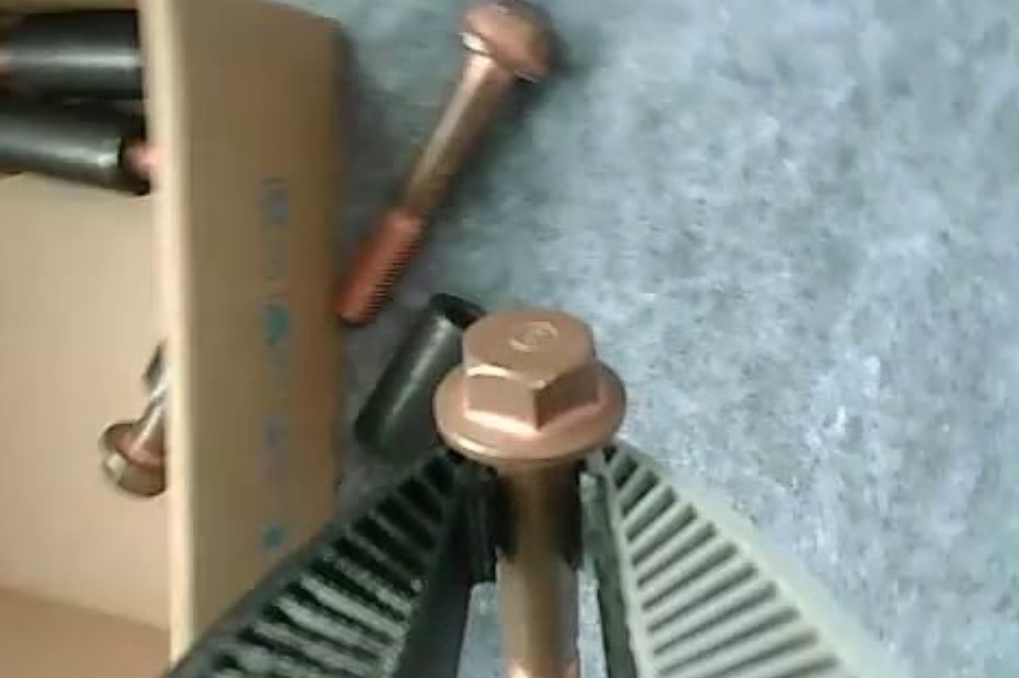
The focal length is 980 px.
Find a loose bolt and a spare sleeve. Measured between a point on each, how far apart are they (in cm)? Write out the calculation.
Loose bolt: at (442, 157), depth ≈ 19.2 cm
Spare sleeve: at (409, 372), depth ≈ 19.6 cm
Difference across the image ≈ 4.3 cm
Depth difference = 19.6 − 19.2 = 0.4 cm
Total distance = √(difference across the image² + depth difference²) = √(4.3² + 0.4²) = 4.3 cm
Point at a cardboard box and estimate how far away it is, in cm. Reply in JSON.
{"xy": [231, 287], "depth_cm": 17.7}
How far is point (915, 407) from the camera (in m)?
0.180
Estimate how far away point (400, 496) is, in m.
0.116
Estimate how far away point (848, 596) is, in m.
0.190
